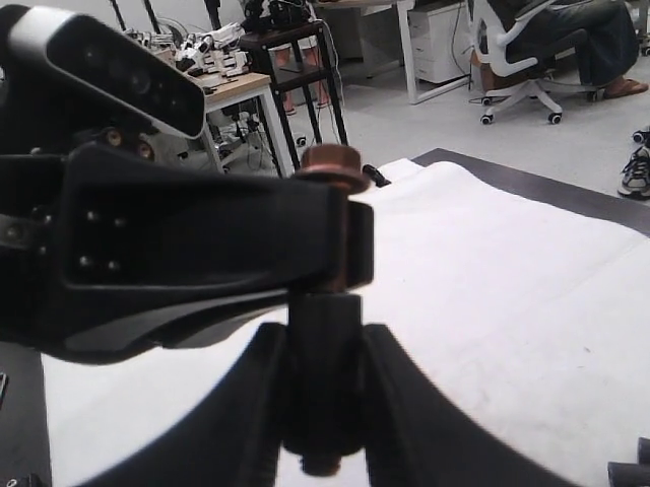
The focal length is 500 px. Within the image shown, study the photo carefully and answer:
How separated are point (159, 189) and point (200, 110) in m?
0.107

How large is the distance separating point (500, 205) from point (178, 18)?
9.552ft

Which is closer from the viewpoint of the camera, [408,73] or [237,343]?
[237,343]

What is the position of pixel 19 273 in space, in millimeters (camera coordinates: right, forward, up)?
(-78, 128, -13)

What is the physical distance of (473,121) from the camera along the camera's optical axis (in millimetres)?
2962

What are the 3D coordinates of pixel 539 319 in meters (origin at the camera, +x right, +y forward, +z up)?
(0.197, 0.457, -0.090)

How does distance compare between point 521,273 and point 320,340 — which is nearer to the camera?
point 320,340

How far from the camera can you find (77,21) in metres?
0.169

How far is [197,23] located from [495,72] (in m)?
1.801

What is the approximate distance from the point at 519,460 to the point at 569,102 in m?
3.213

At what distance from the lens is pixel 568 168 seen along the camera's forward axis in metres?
2.179

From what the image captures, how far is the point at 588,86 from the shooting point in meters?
2.859

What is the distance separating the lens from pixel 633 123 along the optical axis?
2.449 metres

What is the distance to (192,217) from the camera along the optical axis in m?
0.117

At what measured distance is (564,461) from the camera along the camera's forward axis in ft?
1.104

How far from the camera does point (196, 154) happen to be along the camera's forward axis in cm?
330.2

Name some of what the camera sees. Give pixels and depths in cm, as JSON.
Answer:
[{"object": "black sleeve", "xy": [323, 390], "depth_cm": 10.4}]

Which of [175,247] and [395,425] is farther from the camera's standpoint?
[175,247]
